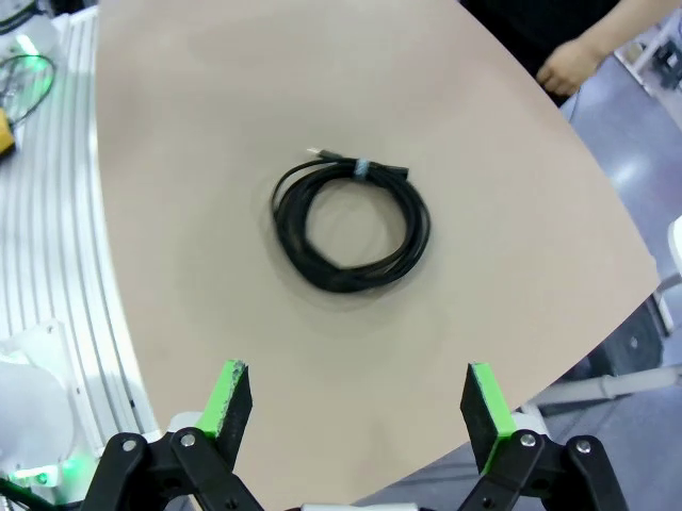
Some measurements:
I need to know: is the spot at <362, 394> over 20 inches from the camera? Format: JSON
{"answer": false}

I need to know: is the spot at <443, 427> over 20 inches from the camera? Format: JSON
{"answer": false}

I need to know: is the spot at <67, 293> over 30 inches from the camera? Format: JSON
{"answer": false}

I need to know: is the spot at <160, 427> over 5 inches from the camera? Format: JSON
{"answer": true}

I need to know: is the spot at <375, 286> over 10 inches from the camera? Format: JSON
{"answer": true}

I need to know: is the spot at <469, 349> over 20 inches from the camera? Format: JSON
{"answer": false}

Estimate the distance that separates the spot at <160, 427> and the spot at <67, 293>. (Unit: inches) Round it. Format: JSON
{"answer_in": 12}

